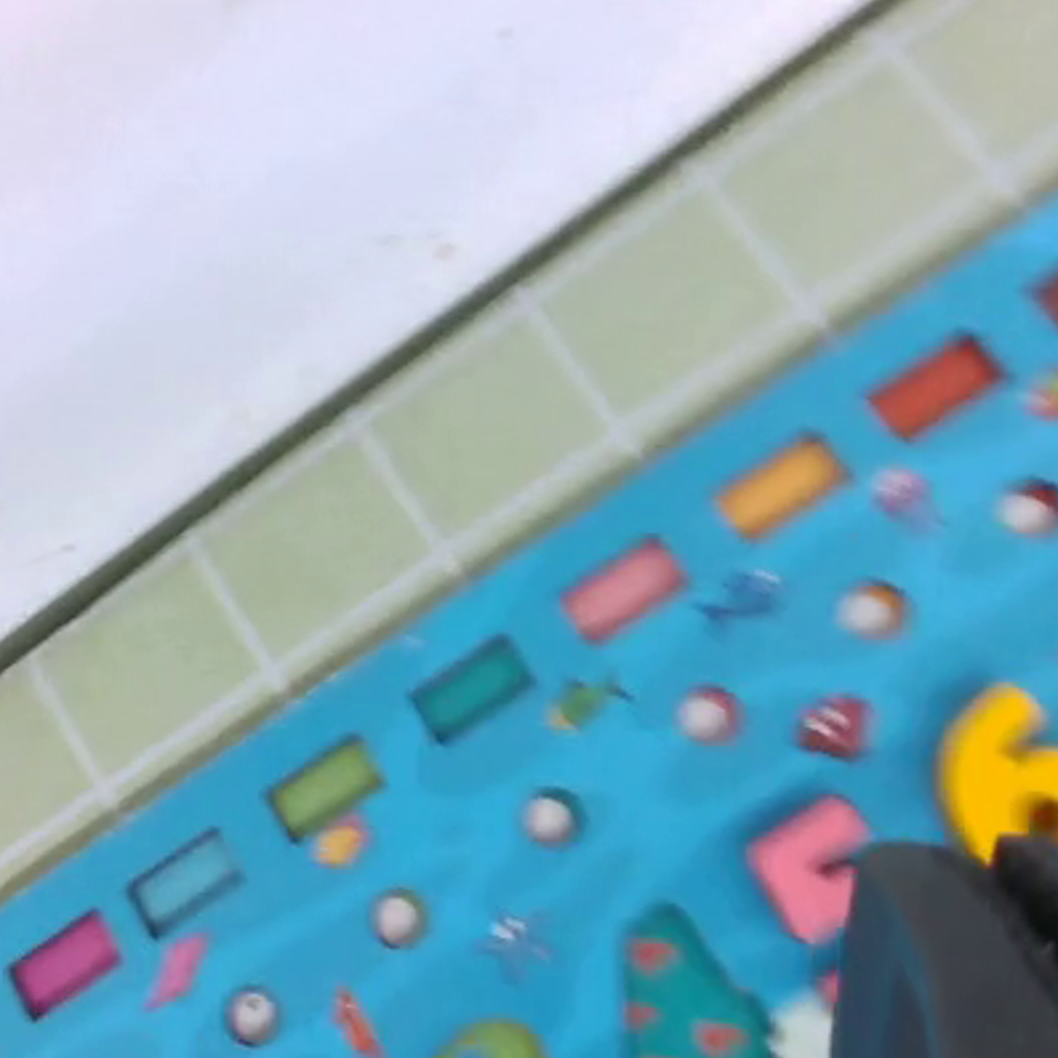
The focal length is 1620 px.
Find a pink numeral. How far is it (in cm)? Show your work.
Position in the image: (800, 854)
Edges: (774, 900), (860, 847)
Apparent size = sqrt((860 - 774)**2 + (900 - 847)**2) = 101 px
Real size ~ 2.0 cm
Distance from the camera = focal length * real size / apparent size = 1620 * 2.0 / 101 = 32.1 cm
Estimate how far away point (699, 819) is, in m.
0.339
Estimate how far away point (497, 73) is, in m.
0.359
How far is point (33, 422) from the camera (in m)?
0.378
